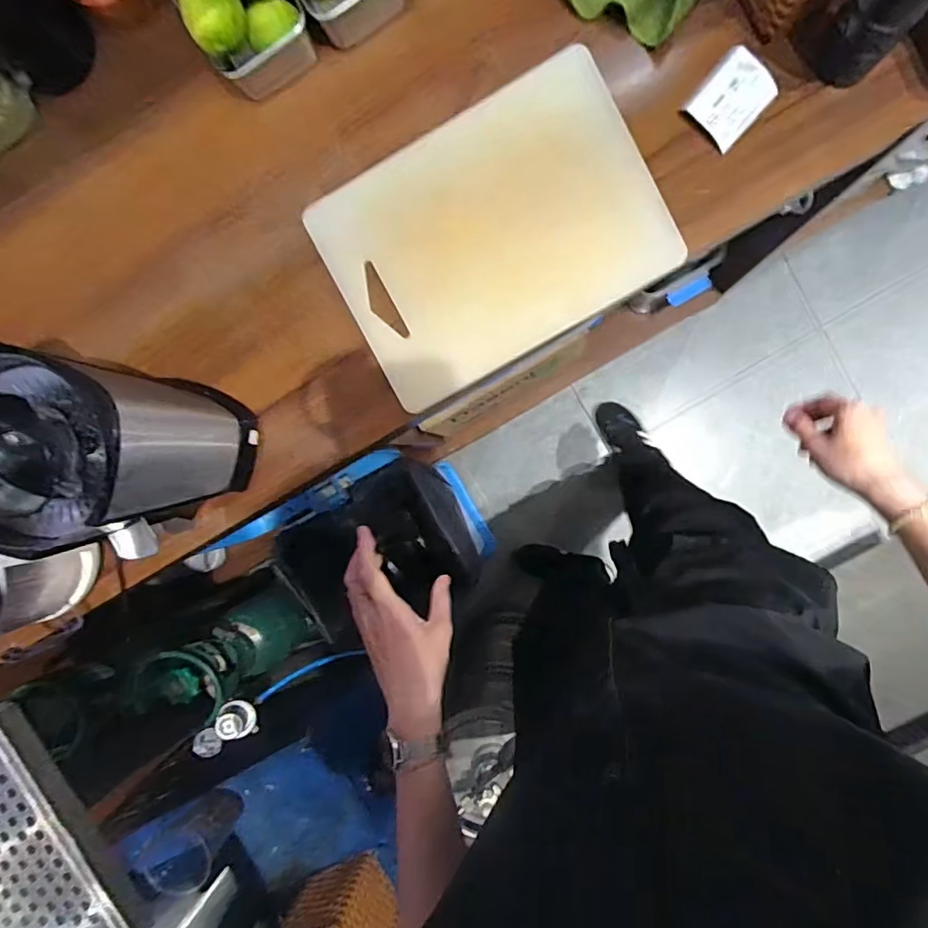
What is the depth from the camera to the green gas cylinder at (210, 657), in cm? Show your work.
Opposite edges: (127, 708), (303, 606)
Physical size across the line of sight ≈ 35.8 cm
Size in the image = √((303 - 127)² + (708 - 606)²) = 203 px
Focal length ≈ 540 px
Distance = focal length × physical size / size in the image = 540 × 35.8 / 203 = 95.2 cm
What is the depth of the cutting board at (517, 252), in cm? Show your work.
Opposite edges: (350, 313), (639, 150)
Physical size across the line of sight ≈ 36.5 cm
Size in the image = √((639 - 350)² + (313 - 150)²) = 332 px
Distance = focal length × physical size / size in the image = 540 × 36.5 / 332 = 59.4 cm
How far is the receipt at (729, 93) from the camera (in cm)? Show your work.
Opposite edges: (763, 63), (703, 131)
Physical size across the line of sight ≈ 9.3 cm
Size in the image = √((763 - 703)² + (131 - 63)²) = 91 px
Distance = focal length × physical size / size in the image = 540 × 9.3 / 91 = 55.2 cm
